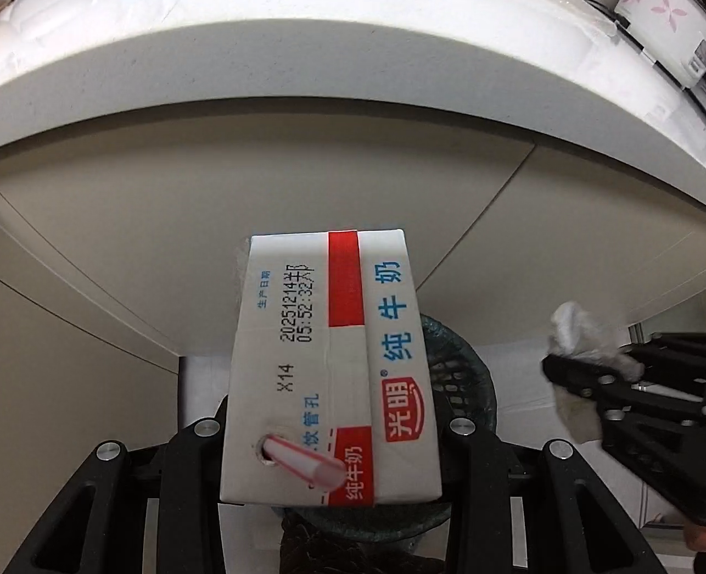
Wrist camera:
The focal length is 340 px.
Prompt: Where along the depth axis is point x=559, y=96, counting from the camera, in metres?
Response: 0.15 m.

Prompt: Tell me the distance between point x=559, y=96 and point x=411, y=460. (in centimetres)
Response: 21 cm.

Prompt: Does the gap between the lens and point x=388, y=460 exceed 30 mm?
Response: Yep.

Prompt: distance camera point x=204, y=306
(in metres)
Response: 0.52 m.

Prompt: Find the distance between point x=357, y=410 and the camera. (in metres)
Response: 0.07 m.

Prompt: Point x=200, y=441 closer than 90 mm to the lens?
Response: Yep.

